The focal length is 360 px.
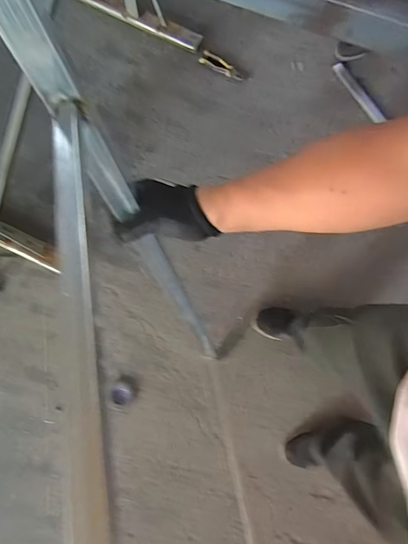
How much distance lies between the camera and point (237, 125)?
4.605ft

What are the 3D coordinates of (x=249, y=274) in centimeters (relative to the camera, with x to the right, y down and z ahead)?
(16.7, 1.1, 132.7)

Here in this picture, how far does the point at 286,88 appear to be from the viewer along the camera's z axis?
1389mm

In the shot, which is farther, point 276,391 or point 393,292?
point 393,292

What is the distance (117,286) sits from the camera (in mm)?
1294

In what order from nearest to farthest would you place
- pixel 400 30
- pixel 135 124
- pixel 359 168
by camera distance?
pixel 359 168 < pixel 400 30 < pixel 135 124

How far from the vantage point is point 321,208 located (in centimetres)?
40.8

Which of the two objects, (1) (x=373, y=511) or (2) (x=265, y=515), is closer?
(1) (x=373, y=511)

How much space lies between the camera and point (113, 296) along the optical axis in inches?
50.68

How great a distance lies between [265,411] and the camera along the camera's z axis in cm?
124.7

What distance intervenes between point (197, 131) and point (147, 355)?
2.853ft

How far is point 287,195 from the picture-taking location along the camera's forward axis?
412 millimetres

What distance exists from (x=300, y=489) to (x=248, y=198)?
3.772 feet

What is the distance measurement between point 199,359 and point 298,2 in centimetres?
102.0

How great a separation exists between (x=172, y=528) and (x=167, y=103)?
149.0 cm

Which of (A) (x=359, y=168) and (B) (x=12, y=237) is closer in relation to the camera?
(A) (x=359, y=168)

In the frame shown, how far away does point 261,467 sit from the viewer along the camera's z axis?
3.971 feet

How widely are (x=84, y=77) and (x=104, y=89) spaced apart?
0.08m

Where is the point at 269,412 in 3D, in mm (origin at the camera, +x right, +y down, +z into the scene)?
(224, 481, 1246)

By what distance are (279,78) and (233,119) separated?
0.22 meters

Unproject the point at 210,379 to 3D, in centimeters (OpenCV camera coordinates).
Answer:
(2.2, 37.1, 125.7)

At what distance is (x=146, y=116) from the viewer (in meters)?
1.41

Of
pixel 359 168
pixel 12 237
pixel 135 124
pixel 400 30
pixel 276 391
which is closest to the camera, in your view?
pixel 359 168
